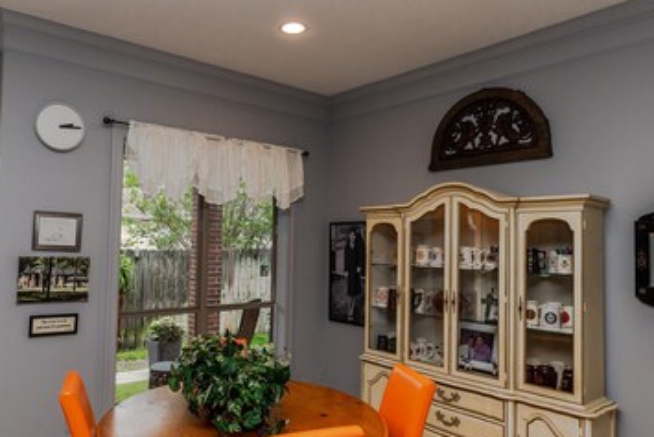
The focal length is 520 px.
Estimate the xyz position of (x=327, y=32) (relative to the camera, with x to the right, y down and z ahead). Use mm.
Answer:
(-15, -1202, 3379)

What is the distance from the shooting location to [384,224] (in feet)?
13.0

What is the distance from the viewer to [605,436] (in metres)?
2.99

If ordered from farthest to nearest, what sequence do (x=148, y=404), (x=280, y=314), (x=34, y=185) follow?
(x=280, y=314), (x=34, y=185), (x=148, y=404)

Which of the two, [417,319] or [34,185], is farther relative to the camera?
[417,319]

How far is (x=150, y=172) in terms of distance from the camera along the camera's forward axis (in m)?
3.60

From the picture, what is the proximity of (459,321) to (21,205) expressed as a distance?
2868 mm

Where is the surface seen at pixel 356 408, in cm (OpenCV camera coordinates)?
(13, 93, 258)

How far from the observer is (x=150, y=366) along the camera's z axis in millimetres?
3829

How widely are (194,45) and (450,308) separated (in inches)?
97.0

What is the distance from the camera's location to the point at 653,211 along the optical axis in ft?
9.99

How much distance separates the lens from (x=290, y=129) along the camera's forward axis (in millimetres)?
4591

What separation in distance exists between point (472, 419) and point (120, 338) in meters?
2.42

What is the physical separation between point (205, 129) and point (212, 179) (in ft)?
1.29

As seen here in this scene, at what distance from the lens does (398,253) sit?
3.79m

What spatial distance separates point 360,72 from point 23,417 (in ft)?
11.2

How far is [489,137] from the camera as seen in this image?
375 cm

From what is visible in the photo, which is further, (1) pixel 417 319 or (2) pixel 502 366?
(1) pixel 417 319

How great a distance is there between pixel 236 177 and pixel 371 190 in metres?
1.16

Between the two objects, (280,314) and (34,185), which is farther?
(280,314)

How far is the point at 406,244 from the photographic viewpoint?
3734 millimetres

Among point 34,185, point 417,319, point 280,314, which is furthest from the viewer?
point 280,314

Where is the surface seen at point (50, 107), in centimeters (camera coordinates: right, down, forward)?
(-178, -71, 315)
